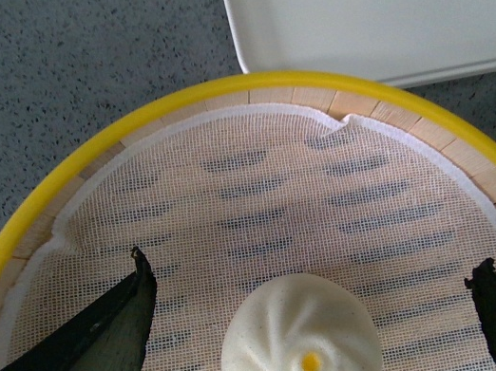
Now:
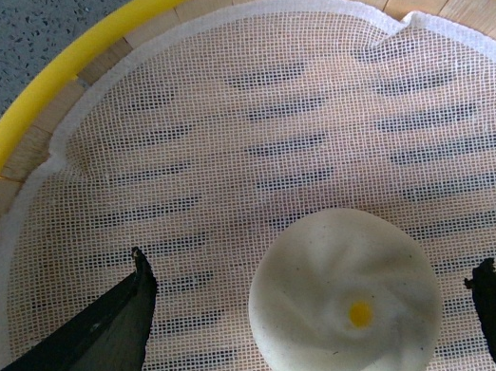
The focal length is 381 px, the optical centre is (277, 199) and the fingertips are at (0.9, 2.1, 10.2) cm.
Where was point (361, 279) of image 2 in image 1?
[311, 334]
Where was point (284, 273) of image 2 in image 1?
[250, 331]
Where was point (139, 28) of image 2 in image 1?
[131, 133]
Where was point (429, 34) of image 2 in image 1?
[365, 129]
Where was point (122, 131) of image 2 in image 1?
[113, 210]
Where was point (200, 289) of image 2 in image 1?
[179, 347]
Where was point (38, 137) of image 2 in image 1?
[44, 221]
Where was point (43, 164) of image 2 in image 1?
[46, 243]
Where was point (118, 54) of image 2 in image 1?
[113, 152]
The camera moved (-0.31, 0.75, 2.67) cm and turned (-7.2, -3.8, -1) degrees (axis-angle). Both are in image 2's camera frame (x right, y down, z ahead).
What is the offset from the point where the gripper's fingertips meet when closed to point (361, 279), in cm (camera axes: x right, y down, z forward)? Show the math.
Match in image 1: (311, 334)
Lens distortion: small
With the camera's turn undone = (311, 334) rotated by (7.2, 3.8, 1) degrees = (333, 284)
Shift in x = 333 - 361 = -28 px
Pixels from centre = 333 - 277 = 56 px
Depth = (focal length × move right - pixels from centre × move ahead) / shift = (381 × (-0.31) - 56 × 2.67) / (-28) = (-118.11 - 149.52) / (-28) = -267.63 / (-28) = 9.6 cm
Right of the camera = (x - centre x) × depth / focal length = (361 - 277) × 9.6 / 381 = 2.1 cm
Down from the camera = (y - centre y) × depth / focal length = (279 - 199) × 9.6 / 381 = 2.0 cm
Offset = (right, down, depth) - fingertips = (2.1, 2.0, 9.6) - (0.9, 2.1, 10.2) = (1.2, -0.1, -0.6) cm
Would closing now pinch that exact spot? yes
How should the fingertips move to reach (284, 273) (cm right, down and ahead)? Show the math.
Match in image 1: (250, 331)
Lens distortion: small, but the shift is too small to rely on once the turn is undone
Estimated depth ≈ 10.1 cm
Right of the camera = (x - centre x) × depth / focal length = (284 - 277) × 10.1 / 381 = 0.2 cm
Down from the camera = (y - centre y) × depth / focal length = (273 - 199) × 10.1 / 381 = 2.0 cm
Offset = (right, down, depth) - fingertips = (0.2, 2.0, 10.1) - (0.9, 2.1, 10.2) = (-0.7, -0.1, -0.1) cm
Would closing now pinch that exact spot? yes
